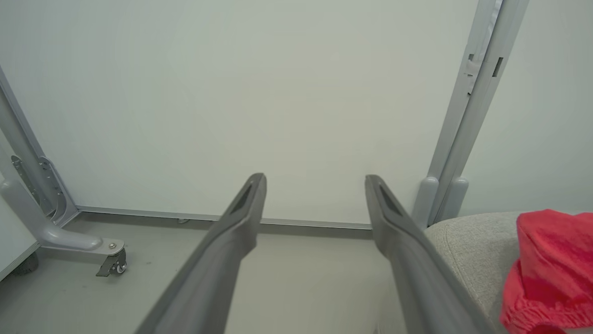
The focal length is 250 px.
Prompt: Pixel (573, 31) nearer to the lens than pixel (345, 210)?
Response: Yes

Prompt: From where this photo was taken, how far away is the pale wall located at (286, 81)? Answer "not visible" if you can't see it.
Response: 44.2 cm

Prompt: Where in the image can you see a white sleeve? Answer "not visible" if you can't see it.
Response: not visible

